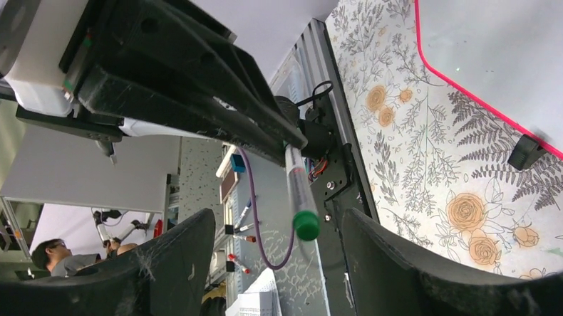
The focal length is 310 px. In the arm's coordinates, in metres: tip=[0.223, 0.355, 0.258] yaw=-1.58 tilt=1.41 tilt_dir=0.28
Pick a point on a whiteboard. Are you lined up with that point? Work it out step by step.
Whiteboard: at (498, 46)
Going straight down, the gripper lands at: (533, 245)
Gap right in the image ≈ 0.043 m (measured parallel to the ground, though from here the point appears left of the landing spot)
Gap up in the image ≈ 0.152 m
Image right, in the arm's axes = (cos(yaw), sin(yaw)) = (cos(-1.58), sin(-1.58)) = (-0.009, -1.000)
Image up, in the arm's axes = (-sin(yaw), cos(yaw)) = (1.000, -0.009)
Move = gap right × image right + gap up × image up = 0.043 × (-0.009, -1.000) + 0.152 × (1.000, -0.009) = (0.152, -0.044) m
New position = tip + move = (0.223, 0.355) + (0.152, -0.044) = (0.375, 0.311) m
Distance to move = √(0.152² + (-0.044)²) = 0.158 m
Lined up (within 0.02 m)? 0.158 ≥ 0.02, so no
